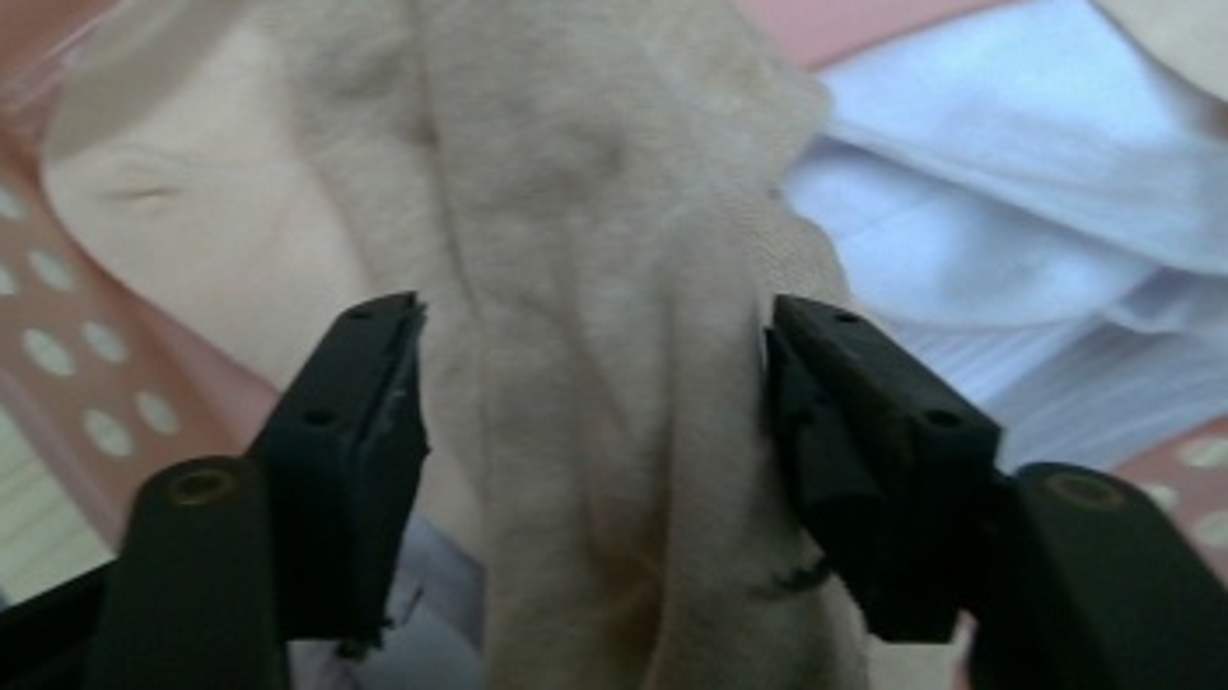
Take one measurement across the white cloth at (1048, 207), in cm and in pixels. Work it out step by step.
Actual span ≈ 9.0 cm
Edge pixels: (970, 19), (1147, 443)
Span in pixels = sqrt((1147 - 970)^2 + (443 - 19)^2) = 459 px
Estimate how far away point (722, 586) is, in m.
0.082
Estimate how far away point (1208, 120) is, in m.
0.150
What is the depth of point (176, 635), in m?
0.052
